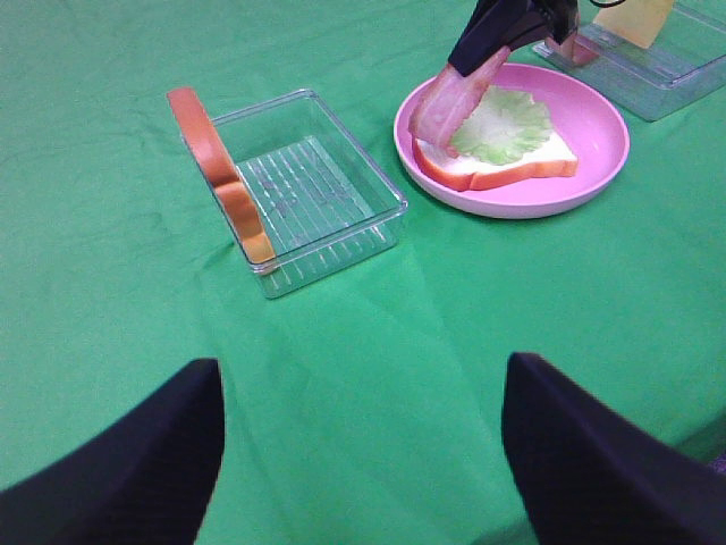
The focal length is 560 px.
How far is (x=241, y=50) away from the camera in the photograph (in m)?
0.697

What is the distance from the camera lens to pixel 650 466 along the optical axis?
76 mm

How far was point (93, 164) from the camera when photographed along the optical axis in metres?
0.566

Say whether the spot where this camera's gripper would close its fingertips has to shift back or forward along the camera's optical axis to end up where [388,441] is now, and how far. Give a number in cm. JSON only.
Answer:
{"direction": "forward", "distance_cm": 24.3}

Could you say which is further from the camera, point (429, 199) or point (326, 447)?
point (429, 199)

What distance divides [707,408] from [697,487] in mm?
362

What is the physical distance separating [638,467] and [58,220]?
541 mm

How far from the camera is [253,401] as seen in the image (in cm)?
38.6

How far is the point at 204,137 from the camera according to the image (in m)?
0.370

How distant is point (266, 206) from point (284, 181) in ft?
0.117

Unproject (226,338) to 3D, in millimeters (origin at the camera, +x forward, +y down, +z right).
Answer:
(421, 69, -101)

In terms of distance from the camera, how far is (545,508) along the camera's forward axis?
0.100m

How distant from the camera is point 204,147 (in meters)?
0.369

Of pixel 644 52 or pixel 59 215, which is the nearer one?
pixel 59 215

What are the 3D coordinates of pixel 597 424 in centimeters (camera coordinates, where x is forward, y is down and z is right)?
(8.8, 2.8, 3.7)

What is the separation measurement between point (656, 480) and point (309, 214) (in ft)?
1.450

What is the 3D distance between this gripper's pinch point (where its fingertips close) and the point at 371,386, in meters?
0.276

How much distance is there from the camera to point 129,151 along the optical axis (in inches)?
22.64

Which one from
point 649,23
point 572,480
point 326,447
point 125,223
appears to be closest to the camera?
point 572,480

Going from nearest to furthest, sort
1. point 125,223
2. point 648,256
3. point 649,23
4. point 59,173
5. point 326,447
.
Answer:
1. point 326,447
2. point 648,256
3. point 125,223
4. point 59,173
5. point 649,23

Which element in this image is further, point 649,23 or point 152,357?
point 649,23

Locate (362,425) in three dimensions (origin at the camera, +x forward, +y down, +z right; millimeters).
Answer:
(371, 118, 1)

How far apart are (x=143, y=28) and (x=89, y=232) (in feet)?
1.210

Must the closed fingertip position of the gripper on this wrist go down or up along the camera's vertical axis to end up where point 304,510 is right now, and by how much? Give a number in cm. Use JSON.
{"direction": "down", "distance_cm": 12.6}

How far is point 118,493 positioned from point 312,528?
293mm

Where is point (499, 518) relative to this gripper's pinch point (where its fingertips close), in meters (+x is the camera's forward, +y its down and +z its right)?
(0.211, 0.127, 0.082)

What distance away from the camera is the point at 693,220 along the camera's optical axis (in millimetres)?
475
